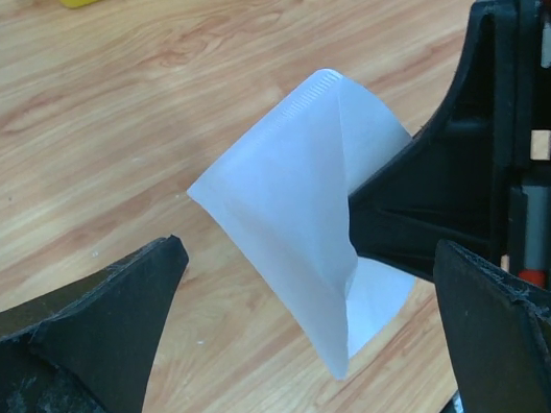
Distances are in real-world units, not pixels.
Between the spot at pixel (23, 78) and the spot at pixel (245, 113), the distance is 16.4 cm.
Measured in 3D, the distance from the spot at pixel (40, 62) to the spot at pixel (254, 402) is 29.0 cm.
The camera sees the spot at pixel (254, 402) at a depth of 31.4 cm.
The depth of the spot at pixel (123, 51) is 36.4 cm.
Seen from the camera, the spot at pixel (23, 78) lies at a depth of 33.3 cm.
From where the picture was taken, the spot at pixel (245, 113) is about 38.1 cm away.
A straight line from the spot at pixel (21, 48) to the spot at pixel (114, 62) would be 6.3 cm long.
